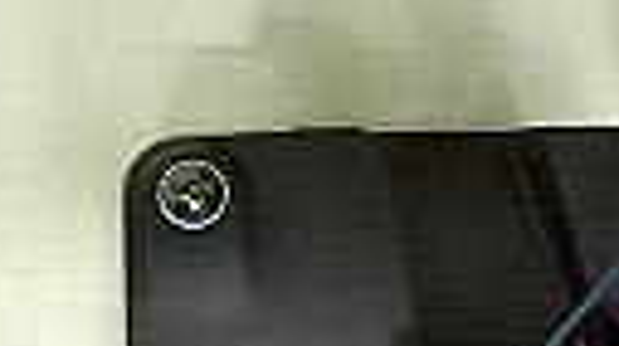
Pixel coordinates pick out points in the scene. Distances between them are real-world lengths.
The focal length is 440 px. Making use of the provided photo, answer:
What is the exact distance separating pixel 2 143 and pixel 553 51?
94.5cm

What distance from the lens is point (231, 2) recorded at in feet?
2.335

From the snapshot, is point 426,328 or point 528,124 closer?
point 426,328

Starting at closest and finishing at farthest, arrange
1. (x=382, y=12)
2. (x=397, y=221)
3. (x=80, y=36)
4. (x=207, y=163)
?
(x=207, y=163) → (x=397, y=221) → (x=80, y=36) → (x=382, y=12)

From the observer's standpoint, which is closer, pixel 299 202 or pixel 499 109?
pixel 299 202

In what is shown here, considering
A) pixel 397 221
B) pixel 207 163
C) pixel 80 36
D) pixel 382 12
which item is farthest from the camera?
pixel 382 12

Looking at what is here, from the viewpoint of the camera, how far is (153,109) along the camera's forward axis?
2.125 ft

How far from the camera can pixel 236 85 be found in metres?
0.685

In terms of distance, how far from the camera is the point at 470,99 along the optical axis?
0.792 meters

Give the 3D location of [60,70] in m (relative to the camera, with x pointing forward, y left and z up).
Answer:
(0.632, 0.341, 0.141)

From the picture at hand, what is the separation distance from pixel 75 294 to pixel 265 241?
13.92 inches

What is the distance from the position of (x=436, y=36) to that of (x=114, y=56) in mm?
535

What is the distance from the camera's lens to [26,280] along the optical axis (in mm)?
571

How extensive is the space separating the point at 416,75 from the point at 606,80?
43.8 centimetres

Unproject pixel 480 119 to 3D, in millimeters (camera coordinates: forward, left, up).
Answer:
(788, -308, 97)

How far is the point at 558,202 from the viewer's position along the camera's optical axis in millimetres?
445

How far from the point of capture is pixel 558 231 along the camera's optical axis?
444mm

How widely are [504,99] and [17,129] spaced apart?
0.778m

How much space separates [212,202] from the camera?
0.352 m

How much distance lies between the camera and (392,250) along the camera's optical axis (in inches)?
14.93

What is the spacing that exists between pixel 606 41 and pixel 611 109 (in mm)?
152

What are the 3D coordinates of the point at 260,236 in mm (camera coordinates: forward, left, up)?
(364, 40, -52)

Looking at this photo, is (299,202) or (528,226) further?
(528,226)
